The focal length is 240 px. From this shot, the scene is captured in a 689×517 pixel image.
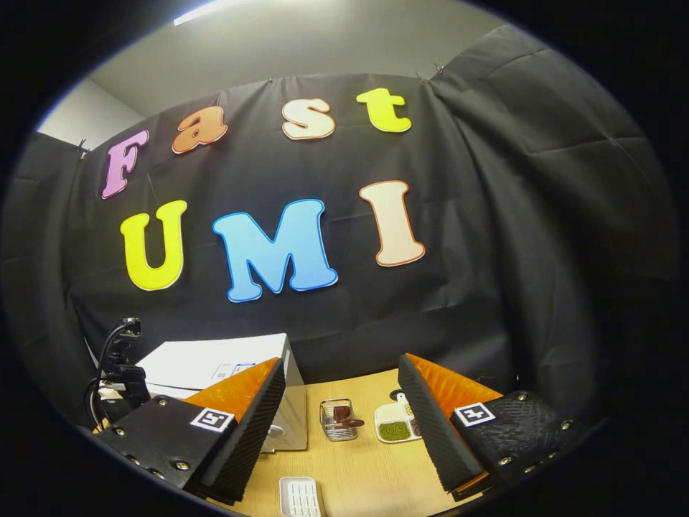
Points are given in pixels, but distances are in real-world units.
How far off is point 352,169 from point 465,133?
17.58 inches

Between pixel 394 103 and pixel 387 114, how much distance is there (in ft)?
0.270

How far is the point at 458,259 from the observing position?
2.263ft

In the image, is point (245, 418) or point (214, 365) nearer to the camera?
point (245, 418)

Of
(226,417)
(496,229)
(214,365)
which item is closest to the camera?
(226,417)

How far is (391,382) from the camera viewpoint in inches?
22.72

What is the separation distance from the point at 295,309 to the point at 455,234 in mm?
584

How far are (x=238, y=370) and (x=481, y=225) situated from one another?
0.808m

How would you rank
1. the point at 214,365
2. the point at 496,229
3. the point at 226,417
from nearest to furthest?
1. the point at 226,417
2. the point at 214,365
3. the point at 496,229

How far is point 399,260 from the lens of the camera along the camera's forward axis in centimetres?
70.6

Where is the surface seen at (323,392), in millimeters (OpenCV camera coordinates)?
(-61, 455, 576)

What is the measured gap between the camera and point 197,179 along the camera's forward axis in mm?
591

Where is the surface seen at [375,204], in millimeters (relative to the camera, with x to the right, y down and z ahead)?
(96, -193, 696)

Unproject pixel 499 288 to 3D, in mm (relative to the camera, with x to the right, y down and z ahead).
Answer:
(506, 106, 619)

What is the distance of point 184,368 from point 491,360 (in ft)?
2.987

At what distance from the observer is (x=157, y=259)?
1.855ft

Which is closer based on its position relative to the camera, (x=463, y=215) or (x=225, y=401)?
(x=225, y=401)

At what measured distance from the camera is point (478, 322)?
658mm

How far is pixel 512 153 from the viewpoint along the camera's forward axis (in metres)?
0.475

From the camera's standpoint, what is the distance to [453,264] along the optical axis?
2.283 feet

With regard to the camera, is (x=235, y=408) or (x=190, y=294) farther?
(x=190, y=294)

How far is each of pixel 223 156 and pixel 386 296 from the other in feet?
2.454

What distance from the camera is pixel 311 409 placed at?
0.497m
